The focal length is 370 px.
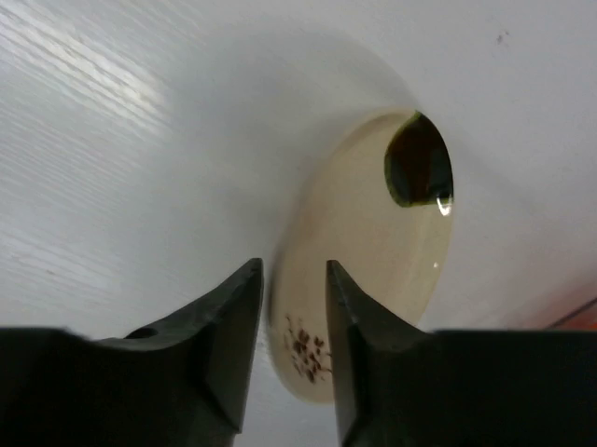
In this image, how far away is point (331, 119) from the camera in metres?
0.192

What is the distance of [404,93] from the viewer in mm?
201

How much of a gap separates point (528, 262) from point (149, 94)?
0.267 meters

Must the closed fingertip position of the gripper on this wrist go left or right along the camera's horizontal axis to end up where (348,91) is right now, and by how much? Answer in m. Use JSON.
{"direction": "right", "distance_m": 0.028}

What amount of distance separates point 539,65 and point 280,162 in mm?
171

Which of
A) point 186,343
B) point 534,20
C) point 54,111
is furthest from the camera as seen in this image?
point 534,20

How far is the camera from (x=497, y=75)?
0.214m

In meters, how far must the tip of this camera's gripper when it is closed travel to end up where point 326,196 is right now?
0.060

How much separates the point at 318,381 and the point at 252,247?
10.2 centimetres

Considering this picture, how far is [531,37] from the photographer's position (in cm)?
21.3

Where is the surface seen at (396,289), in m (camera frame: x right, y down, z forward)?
(0.056, 0.043, 0.229)

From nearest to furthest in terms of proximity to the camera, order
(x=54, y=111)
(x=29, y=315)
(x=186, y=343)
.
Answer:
1. (x=186, y=343)
2. (x=54, y=111)
3. (x=29, y=315)

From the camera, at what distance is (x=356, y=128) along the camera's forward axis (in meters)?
0.195

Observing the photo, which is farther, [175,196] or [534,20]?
[534,20]

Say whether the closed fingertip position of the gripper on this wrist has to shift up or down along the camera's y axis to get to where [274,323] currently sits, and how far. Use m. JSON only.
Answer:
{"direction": "down", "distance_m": 0.040}

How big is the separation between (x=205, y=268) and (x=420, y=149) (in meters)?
0.135

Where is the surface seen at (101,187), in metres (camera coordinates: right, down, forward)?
(-0.097, -0.016, 0.172)

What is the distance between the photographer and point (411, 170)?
20.7cm

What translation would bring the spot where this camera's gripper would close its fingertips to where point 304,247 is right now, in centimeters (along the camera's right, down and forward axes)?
(0.5, -0.4, 5.4)

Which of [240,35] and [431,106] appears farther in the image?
[431,106]

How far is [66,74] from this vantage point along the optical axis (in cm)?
15.6

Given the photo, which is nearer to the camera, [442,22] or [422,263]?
[442,22]

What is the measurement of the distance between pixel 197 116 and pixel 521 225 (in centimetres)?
22.3

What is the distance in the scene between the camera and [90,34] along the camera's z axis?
0.506ft

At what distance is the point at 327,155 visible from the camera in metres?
0.193

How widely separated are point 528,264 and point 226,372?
0.847 ft

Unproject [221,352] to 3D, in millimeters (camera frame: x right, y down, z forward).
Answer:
(-17, 27, 75)
